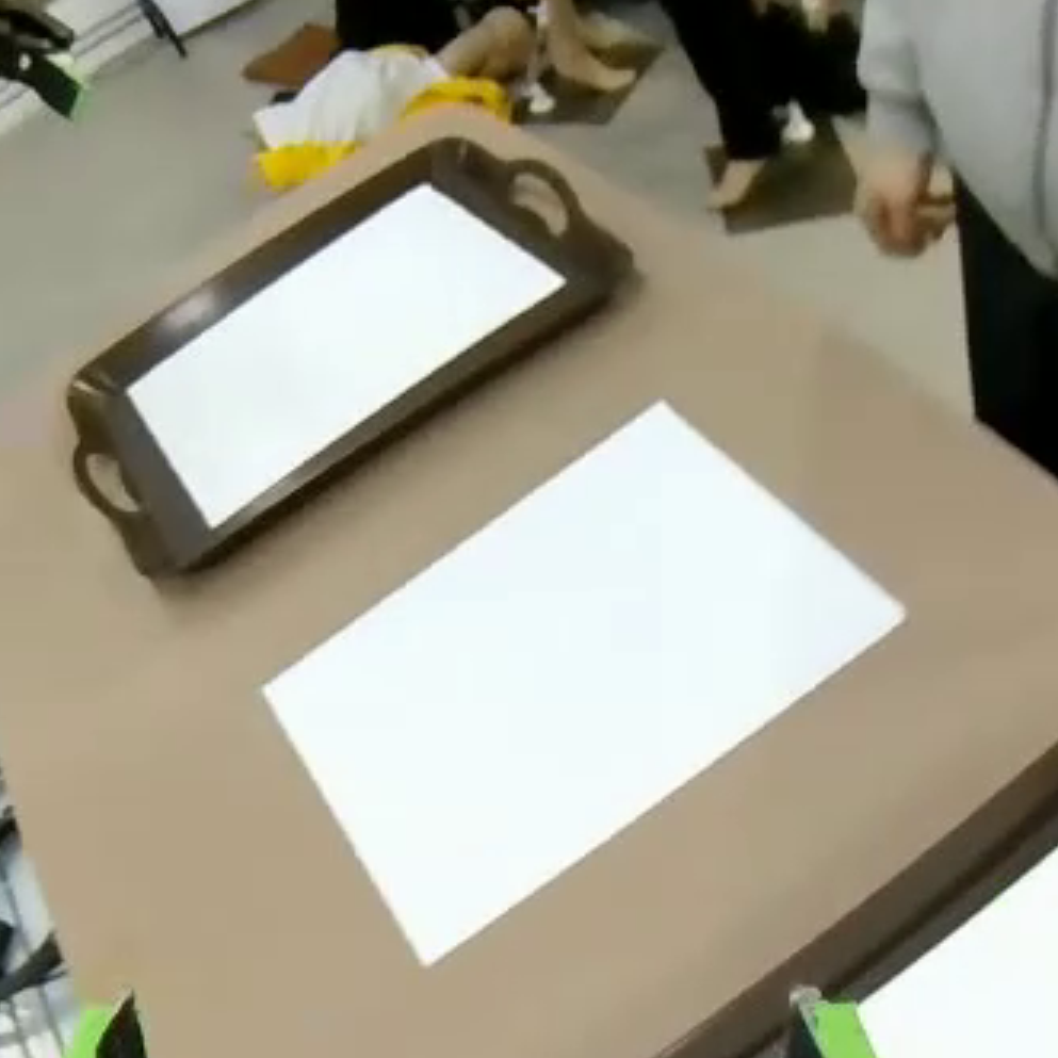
How long is the paper at (644, 612) (millimeters)? Roughly is fine. Answer: At full length, the paper at (644, 612) measures close to 295mm.
Compute the depth of the paper at (644, 612) in camera coordinates. [millimeters] Roughly is fine. Answer: In camera coordinates, the paper at (644, 612) has a depth of 604mm.
